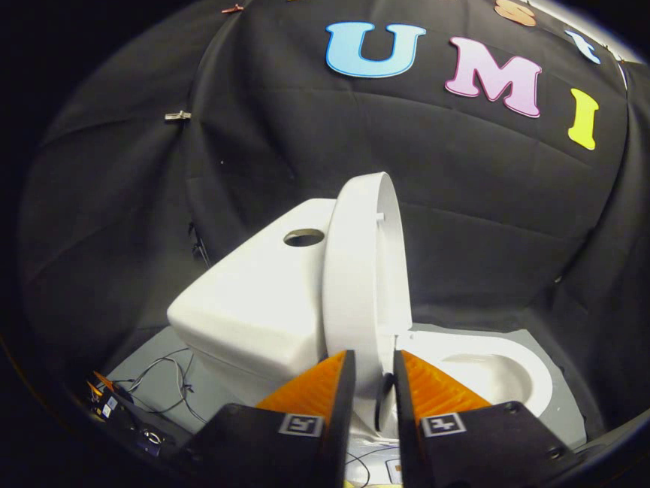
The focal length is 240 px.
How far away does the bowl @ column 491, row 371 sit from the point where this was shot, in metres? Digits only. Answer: 0.473
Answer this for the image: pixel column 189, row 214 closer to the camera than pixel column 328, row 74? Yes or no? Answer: No.
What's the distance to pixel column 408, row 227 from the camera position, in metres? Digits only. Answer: 0.874
